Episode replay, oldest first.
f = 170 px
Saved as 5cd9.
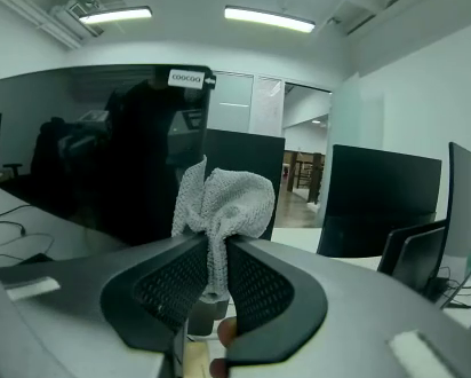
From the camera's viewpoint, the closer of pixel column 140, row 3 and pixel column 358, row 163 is pixel column 358, row 163.
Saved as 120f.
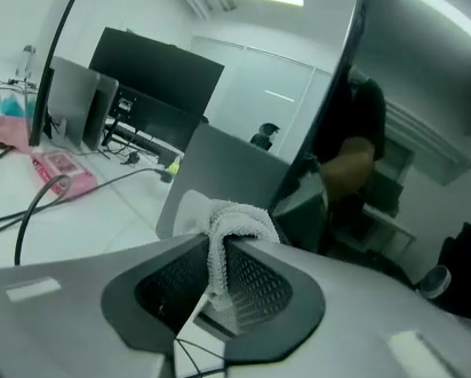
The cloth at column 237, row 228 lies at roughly 10 centimetres from the camera.
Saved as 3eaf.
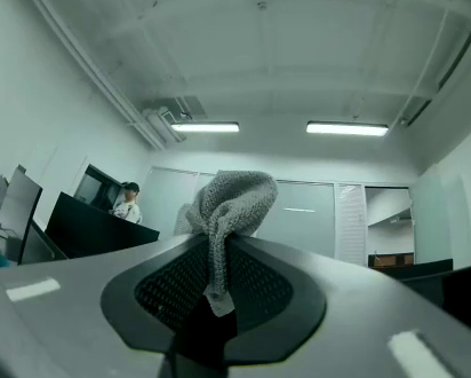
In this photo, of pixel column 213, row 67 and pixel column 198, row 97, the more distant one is pixel column 198, row 97.
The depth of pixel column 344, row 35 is 145 centimetres.
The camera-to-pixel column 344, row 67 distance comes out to 192 centimetres.
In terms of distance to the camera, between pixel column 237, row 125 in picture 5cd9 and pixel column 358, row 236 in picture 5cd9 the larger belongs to pixel column 237, row 125 in picture 5cd9.
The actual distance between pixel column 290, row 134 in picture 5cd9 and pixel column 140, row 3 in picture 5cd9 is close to 366 centimetres.
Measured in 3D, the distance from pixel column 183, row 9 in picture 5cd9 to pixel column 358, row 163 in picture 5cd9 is 343 centimetres.
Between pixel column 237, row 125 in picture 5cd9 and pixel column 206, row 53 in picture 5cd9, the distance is 129 centimetres.
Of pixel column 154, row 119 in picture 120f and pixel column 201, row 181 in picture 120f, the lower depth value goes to pixel column 201, row 181 in picture 120f.
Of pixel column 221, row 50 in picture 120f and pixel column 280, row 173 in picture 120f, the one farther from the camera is pixel column 221, row 50 in picture 120f.
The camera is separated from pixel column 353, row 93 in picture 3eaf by 229 centimetres.
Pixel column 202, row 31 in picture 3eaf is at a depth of 168 centimetres.
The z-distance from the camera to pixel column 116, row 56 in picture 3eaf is 200 centimetres.
